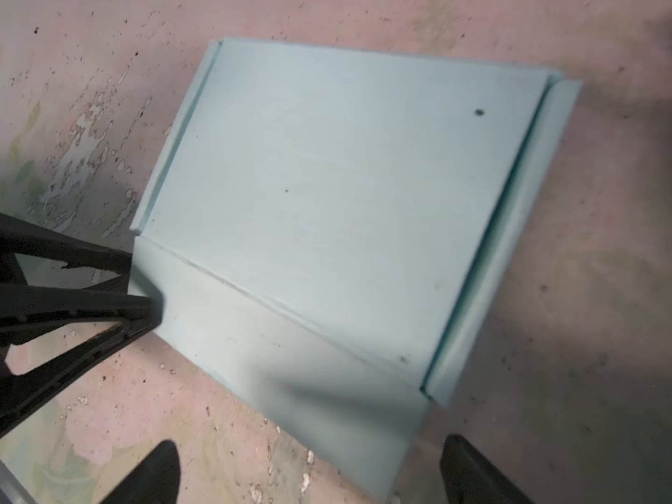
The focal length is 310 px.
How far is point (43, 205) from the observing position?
0.250 metres

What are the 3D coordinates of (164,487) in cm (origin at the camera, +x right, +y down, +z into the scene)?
(-4.5, 5.8, 7.6)

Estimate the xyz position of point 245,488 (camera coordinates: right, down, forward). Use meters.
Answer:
(-0.045, 0.109, 0.146)

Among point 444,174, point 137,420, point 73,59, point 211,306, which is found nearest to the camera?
point 444,174

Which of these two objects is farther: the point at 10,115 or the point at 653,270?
the point at 10,115

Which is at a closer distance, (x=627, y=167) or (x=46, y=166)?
(x=627, y=167)

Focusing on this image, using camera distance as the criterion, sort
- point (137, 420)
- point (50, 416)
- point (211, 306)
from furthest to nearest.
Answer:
point (50, 416) > point (137, 420) > point (211, 306)

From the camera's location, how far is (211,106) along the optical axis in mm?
153

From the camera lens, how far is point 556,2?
0.157m

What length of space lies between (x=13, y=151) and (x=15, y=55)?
0.385ft

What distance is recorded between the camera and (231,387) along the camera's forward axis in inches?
4.95

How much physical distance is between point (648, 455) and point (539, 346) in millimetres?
42

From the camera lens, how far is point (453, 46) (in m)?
0.167

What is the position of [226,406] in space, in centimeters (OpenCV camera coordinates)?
(-5.9, 7.7, 15.8)

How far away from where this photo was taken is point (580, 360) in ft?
0.402

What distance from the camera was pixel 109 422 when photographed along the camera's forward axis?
18.0 cm

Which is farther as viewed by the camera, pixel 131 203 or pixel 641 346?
pixel 131 203

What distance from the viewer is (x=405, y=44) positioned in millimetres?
176

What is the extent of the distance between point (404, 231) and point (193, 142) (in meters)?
0.111

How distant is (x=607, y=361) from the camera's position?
0.395 ft

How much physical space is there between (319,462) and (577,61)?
19.7 centimetres

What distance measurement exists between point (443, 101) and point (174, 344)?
0.475 ft

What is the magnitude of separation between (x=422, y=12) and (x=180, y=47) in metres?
0.171
